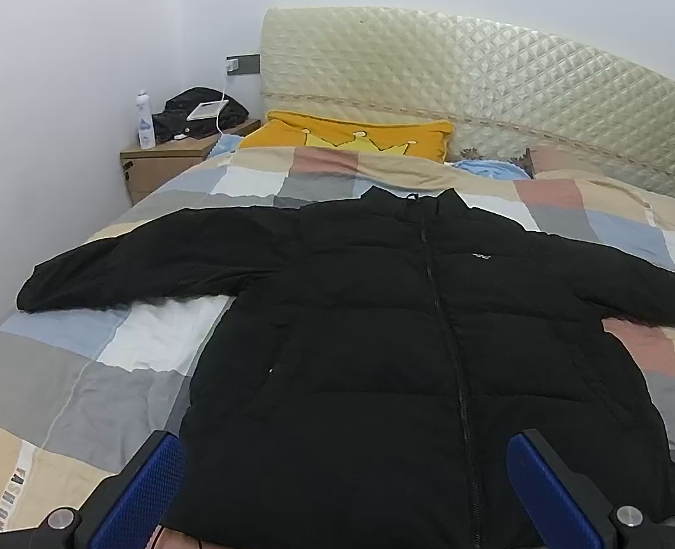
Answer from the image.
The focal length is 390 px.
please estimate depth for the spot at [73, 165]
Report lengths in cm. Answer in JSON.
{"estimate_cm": 108.7}

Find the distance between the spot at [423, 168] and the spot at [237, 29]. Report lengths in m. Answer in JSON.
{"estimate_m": 1.009}

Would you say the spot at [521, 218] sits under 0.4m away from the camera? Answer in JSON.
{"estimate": false}

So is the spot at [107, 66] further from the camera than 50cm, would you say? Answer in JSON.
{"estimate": true}

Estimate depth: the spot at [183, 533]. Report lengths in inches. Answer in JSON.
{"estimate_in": 11.0}

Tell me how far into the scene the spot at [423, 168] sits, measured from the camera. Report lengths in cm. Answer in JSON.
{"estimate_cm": 99.4}

